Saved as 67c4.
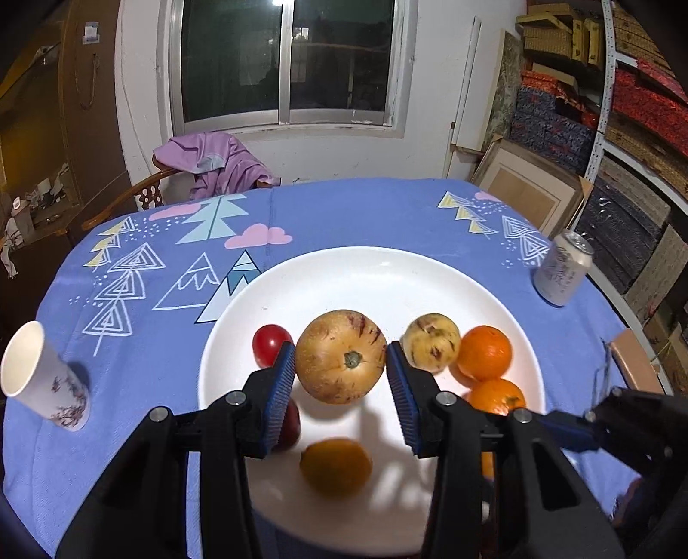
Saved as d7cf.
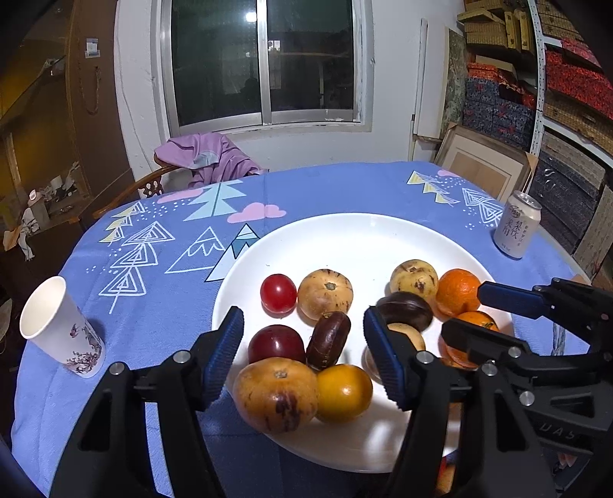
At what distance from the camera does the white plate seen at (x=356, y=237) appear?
0.263 m.
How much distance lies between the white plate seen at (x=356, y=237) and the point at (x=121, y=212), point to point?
0.459 m.
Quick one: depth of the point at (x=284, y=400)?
0.086 m.
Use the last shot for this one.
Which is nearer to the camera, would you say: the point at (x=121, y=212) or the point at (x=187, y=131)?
The point at (x=121, y=212).
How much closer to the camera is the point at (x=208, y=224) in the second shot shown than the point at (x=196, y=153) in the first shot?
0.435 m.
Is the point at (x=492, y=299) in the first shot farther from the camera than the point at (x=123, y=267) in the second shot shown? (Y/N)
N.
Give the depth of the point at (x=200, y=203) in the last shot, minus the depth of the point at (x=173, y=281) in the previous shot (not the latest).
0.115 m.
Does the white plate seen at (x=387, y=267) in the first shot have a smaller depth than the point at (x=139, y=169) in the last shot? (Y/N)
Y.
